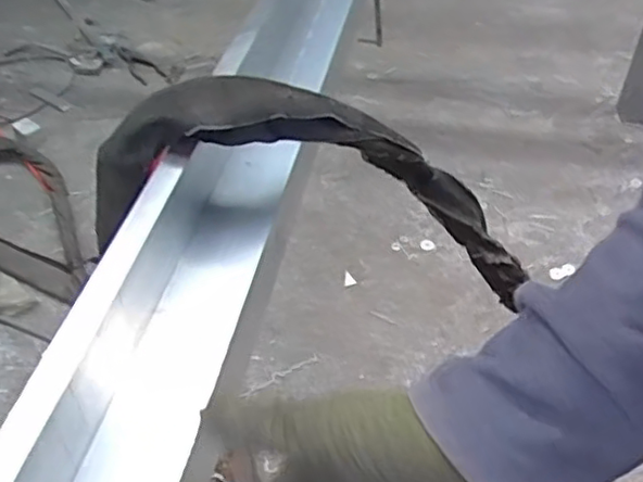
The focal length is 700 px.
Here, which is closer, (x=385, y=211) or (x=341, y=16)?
(x=341, y=16)

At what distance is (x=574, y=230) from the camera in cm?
133.6

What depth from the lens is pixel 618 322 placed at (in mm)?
284

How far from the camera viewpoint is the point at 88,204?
4.429 ft

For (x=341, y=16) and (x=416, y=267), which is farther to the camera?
(x=416, y=267)

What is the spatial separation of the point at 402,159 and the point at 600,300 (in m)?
0.301

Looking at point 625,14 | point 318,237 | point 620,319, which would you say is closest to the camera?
point 620,319

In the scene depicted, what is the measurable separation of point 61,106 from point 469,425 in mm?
1496

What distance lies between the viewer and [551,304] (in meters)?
0.303

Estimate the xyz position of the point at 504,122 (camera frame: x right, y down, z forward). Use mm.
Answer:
(413, -269, 1588)

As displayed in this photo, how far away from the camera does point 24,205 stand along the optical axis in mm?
1356

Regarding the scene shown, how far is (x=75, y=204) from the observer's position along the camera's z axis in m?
1.361

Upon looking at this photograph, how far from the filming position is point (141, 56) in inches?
68.73

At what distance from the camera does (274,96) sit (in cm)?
51.5

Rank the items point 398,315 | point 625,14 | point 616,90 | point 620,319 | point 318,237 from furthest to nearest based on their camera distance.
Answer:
point 625,14 > point 616,90 > point 318,237 > point 398,315 > point 620,319

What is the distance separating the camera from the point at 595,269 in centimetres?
30.4

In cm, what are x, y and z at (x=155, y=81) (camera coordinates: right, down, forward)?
(-39.6, -38.0, 166.5)

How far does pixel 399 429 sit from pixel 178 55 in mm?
1566

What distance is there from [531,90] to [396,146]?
1.231 metres

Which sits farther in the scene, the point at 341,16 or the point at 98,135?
the point at 98,135

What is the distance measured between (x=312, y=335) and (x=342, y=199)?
336mm

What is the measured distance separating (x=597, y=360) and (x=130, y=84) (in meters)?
1.520

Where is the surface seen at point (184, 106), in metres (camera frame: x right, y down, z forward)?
(-0.097, -0.095, 0.494)
